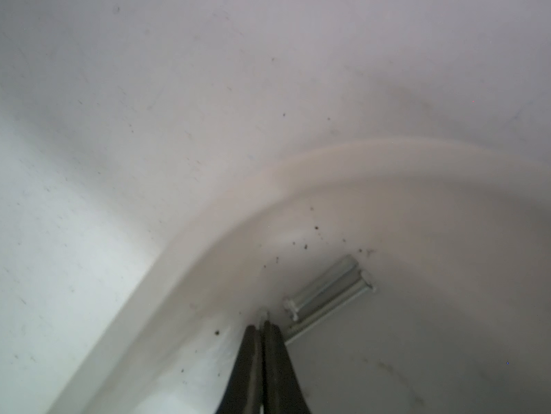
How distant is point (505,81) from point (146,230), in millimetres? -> about 160 mm
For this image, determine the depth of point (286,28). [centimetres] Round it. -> about 10 cm
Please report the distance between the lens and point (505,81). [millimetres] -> about 99 mm
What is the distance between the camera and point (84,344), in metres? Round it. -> about 0.10 m
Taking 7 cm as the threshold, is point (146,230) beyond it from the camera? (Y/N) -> Y
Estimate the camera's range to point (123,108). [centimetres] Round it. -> about 11 cm
